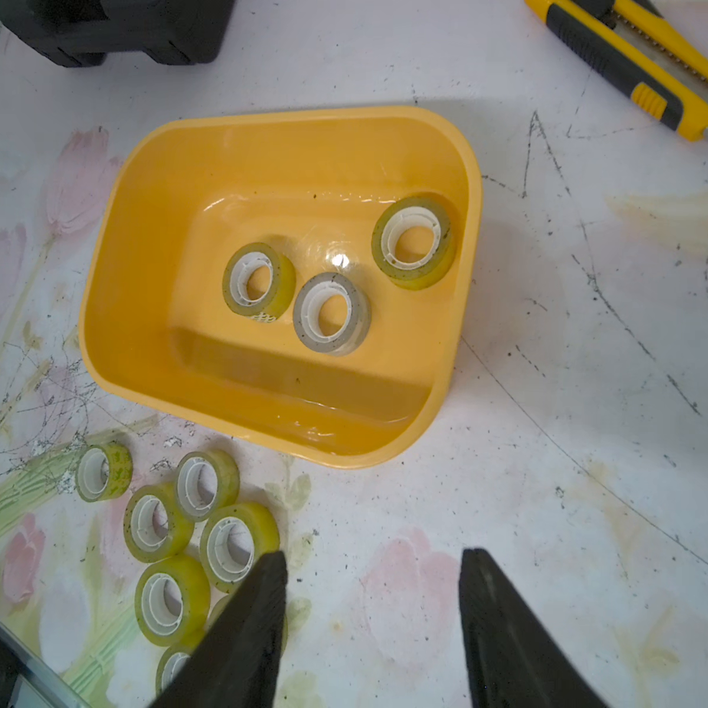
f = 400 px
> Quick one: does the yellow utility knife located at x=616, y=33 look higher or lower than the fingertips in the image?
higher
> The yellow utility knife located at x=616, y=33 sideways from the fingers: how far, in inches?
5 inches to the right
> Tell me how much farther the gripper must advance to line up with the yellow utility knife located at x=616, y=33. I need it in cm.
20 centimeters
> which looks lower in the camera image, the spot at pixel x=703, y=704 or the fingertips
the spot at pixel x=703, y=704
